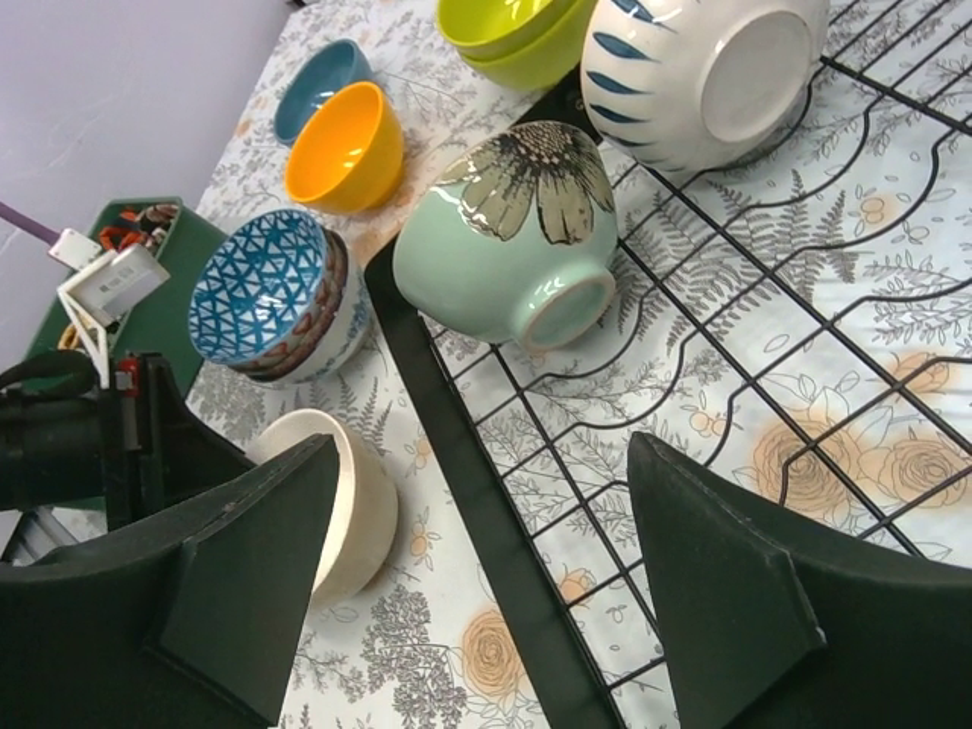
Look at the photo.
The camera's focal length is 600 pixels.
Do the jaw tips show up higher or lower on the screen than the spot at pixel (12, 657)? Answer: higher
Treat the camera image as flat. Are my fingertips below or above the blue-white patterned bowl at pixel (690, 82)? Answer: below
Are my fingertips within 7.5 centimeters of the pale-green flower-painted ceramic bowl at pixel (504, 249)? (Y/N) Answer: N
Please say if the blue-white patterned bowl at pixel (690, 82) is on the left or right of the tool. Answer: right
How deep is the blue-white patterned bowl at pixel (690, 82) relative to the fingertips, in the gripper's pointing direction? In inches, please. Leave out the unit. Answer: 6.5
